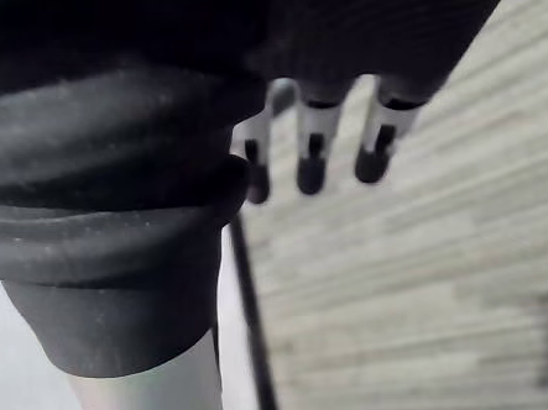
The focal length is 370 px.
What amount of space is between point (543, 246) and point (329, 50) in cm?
55.7

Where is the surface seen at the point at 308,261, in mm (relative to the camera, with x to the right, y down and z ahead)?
(70, 115, 751)

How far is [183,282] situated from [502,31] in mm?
686

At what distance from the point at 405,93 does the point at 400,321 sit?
0.578m

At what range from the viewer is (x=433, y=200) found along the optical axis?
607 millimetres

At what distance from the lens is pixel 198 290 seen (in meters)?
0.070

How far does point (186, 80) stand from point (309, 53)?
0.136 ft

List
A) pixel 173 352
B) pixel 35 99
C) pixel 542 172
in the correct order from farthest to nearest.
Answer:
1. pixel 542 172
2. pixel 173 352
3. pixel 35 99

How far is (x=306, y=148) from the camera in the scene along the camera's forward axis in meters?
0.168

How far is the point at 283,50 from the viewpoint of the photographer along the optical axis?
76 mm

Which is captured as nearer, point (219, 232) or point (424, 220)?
point (219, 232)

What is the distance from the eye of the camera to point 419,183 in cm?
62.6

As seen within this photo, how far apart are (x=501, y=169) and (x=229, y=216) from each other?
59.3 cm

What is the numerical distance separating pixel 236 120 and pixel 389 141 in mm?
101

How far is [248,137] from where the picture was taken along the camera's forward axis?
0.157 m

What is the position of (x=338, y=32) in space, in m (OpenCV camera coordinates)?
(0.013, -0.036, 0.081)

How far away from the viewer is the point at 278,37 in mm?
67

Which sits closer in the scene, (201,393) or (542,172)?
(201,393)

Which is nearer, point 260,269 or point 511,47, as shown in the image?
point 511,47

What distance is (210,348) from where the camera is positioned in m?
0.081

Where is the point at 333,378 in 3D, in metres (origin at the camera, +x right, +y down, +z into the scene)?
(0.111, 0.327, 0.677)

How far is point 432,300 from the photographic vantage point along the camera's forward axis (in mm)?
585

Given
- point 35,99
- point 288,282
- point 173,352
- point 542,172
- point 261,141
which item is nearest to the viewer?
point 35,99
